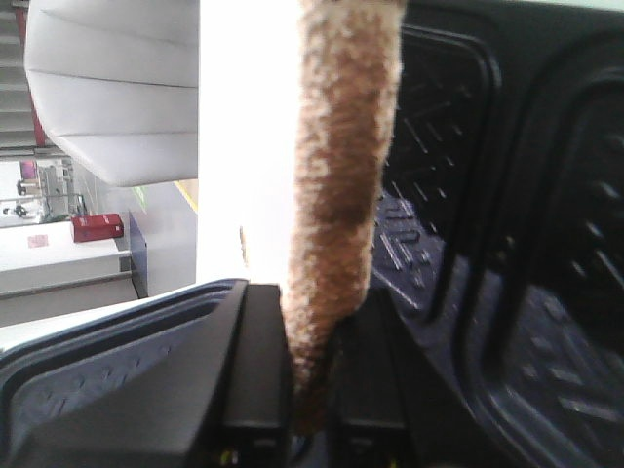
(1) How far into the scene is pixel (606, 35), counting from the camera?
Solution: 11.9 centimetres.
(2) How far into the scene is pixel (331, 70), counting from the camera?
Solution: 7.2 centimetres.
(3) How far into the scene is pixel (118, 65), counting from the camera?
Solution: 116.3 centimetres.
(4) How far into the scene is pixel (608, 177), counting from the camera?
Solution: 12.6 centimetres.
